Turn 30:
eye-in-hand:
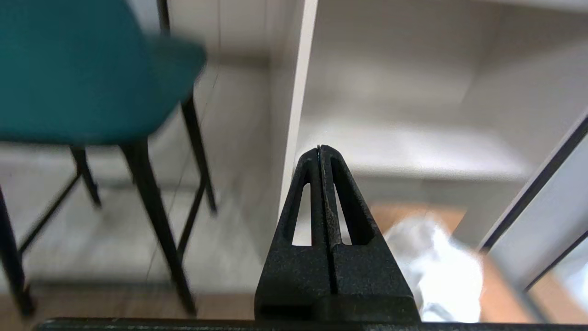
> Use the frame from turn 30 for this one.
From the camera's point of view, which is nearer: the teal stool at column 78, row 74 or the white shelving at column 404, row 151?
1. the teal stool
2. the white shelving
1
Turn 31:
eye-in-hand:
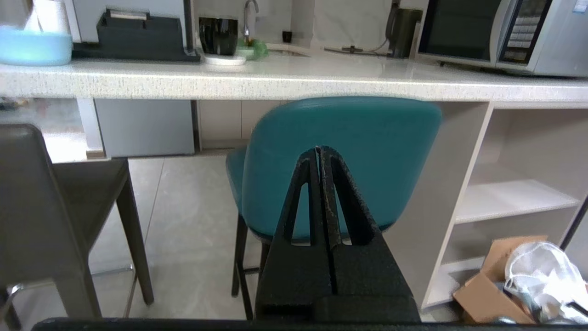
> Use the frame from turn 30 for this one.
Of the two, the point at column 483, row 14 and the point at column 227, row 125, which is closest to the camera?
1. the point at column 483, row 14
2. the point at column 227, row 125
1
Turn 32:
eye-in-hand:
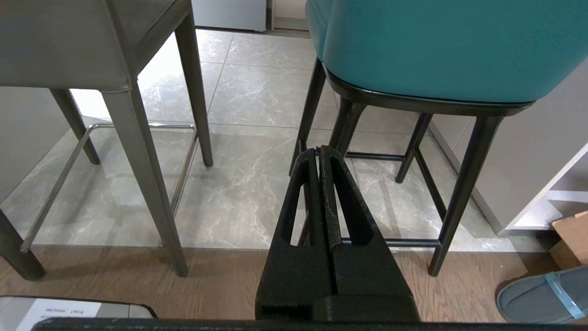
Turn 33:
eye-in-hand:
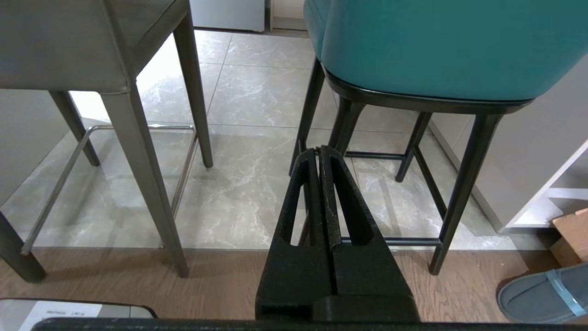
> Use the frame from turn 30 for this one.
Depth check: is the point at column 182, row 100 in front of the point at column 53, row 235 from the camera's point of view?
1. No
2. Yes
2
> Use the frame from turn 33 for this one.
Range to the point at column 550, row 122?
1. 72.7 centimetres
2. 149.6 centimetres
1
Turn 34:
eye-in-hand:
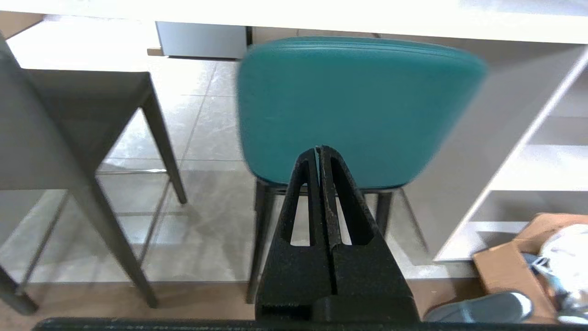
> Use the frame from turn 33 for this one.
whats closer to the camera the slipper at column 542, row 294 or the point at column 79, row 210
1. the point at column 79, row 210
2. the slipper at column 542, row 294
2
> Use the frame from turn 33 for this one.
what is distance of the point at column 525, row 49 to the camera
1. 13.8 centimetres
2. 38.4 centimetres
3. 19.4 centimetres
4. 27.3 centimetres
2
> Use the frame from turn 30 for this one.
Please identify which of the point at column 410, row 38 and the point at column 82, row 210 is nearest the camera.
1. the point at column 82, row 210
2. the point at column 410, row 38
2
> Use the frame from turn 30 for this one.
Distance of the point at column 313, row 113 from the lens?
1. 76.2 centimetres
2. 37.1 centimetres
1
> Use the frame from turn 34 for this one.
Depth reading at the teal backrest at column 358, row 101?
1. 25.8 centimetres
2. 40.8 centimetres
2
